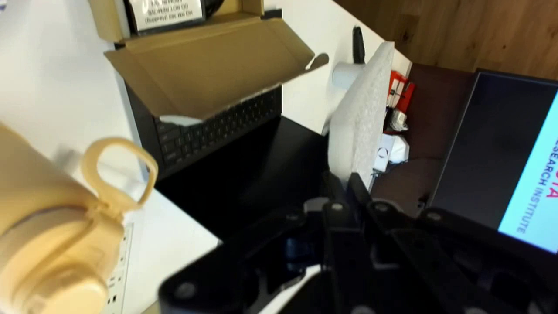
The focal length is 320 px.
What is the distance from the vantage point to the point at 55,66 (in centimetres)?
36.2

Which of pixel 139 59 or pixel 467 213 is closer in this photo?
pixel 139 59

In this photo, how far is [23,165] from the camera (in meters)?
0.243

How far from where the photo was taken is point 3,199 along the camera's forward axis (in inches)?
8.12

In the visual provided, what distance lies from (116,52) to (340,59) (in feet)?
2.218

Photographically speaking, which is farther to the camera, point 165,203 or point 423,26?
point 423,26

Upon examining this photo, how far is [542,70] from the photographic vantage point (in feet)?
4.944

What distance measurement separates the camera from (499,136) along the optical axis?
1.267m

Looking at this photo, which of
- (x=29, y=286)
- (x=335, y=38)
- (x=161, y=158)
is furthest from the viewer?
(x=335, y=38)

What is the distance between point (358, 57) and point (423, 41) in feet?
3.370

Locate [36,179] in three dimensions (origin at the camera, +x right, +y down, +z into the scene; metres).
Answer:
(-0.176, 0.015, 0.230)

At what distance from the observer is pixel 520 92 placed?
1.214m

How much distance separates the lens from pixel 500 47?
1.583 meters

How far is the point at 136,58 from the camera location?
1.218 ft

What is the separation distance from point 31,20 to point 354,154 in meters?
0.363

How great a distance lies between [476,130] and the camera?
51.58 inches

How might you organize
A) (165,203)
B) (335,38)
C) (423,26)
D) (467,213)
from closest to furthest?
(165,203)
(335,38)
(467,213)
(423,26)

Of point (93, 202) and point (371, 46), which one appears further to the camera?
point (371, 46)

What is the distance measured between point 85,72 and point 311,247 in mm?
388

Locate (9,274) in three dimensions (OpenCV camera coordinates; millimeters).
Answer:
(-153, 65, 181)

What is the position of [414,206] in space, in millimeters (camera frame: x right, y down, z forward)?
(658, 235, 1579)

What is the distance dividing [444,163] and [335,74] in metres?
0.782

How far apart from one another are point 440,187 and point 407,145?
0.255 meters
